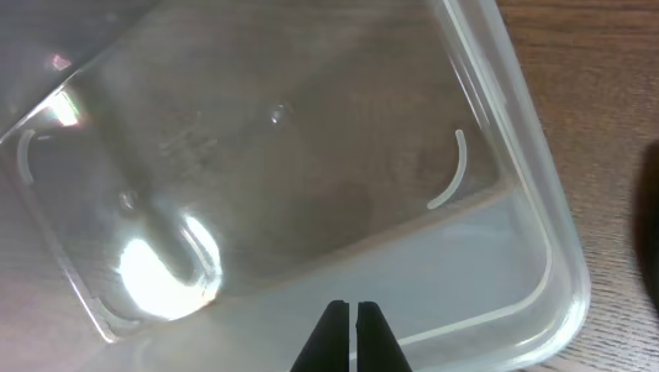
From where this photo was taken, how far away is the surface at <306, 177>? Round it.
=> 0.21 meters.
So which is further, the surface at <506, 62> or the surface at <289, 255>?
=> The surface at <289, 255>.
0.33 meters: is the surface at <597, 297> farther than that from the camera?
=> Nope.
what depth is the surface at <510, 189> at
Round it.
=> 0.17 meters.
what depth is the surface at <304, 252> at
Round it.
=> 0.22 meters.
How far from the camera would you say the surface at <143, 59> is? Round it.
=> 0.23 meters.
